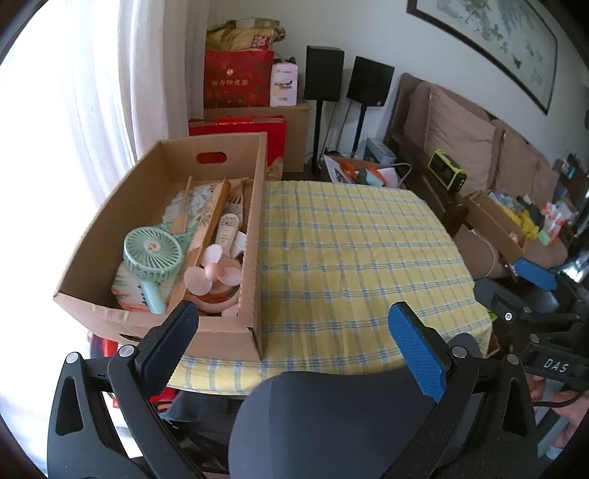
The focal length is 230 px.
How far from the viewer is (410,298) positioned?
12.07 inches

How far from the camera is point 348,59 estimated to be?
0.841m

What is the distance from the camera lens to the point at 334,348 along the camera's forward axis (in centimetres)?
24.7

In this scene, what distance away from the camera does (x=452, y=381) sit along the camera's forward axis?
1.87 inches

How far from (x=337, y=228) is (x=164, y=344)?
0.364 meters

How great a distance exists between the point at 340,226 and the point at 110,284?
39.7cm

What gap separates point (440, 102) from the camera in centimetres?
76.3

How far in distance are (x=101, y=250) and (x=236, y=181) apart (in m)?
0.292

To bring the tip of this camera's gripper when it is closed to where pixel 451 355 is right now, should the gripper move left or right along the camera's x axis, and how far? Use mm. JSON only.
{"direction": "right", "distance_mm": 57}

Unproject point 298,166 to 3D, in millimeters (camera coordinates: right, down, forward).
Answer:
(20, -274, 857)

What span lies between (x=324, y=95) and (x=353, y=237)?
0.665 metres

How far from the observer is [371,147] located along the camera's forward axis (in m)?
1.103

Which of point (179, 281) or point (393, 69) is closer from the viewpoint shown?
point (179, 281)

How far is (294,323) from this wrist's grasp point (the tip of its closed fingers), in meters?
0.155

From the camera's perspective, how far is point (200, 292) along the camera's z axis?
0.782 feet

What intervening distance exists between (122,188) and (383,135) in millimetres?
1270

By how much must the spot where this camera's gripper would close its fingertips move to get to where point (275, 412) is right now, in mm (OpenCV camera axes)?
(-17, 130, 36)

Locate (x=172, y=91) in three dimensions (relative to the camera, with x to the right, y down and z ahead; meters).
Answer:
(-0.257, -0.310, 0.362)

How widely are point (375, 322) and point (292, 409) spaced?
0.162 m

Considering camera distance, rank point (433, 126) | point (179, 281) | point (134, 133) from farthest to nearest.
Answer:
1. point (433, 126)
2. point (134, 133)
3. point (179, 281)

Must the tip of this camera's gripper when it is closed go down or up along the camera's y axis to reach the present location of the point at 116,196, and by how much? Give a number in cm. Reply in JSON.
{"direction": "up", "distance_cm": 9.7}

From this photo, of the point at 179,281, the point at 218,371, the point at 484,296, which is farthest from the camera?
the point at 179,281

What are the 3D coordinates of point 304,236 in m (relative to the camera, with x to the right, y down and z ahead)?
(0.019, -0.001, 0.379)

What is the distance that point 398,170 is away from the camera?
941mm

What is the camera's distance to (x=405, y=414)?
0.504 feet

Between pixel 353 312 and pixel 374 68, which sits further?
pixel 374 68

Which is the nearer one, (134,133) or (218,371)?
(218,371)
